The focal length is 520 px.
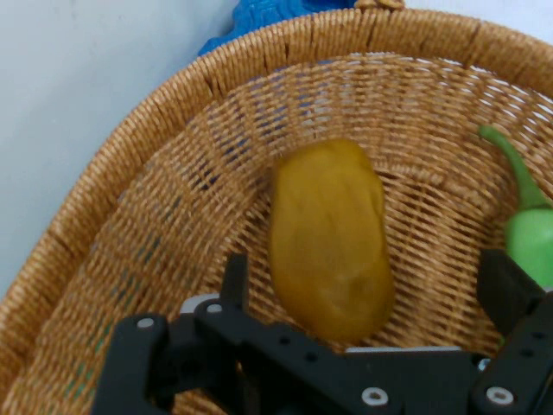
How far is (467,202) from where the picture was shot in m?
0.274

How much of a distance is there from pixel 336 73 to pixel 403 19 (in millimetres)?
41

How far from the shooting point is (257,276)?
263mm

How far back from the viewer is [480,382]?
98mm

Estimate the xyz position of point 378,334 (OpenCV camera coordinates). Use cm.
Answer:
(4.7, 6.0, 24.7)

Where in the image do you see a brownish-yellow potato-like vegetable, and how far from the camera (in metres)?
(330, 238), 0.215 metres

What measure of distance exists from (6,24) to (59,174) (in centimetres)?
10.8

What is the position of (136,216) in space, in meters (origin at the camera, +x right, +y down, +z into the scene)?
(-0.064, 0.004, 0.240)

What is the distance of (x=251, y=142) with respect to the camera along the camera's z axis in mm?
271

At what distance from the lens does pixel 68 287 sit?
0.215 metres

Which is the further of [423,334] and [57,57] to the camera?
[57,57]

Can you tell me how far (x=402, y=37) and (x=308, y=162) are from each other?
0.075 metres

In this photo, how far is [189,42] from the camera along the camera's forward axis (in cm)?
44.9

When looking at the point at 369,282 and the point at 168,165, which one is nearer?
the point at 369,282

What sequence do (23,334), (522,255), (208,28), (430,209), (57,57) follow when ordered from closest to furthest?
(23,334)
(522,255)
(430,209)
(57,57)
(208,28)

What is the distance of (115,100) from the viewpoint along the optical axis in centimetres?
39.1

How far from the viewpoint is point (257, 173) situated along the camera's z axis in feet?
0.915

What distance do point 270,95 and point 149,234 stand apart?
0.091m
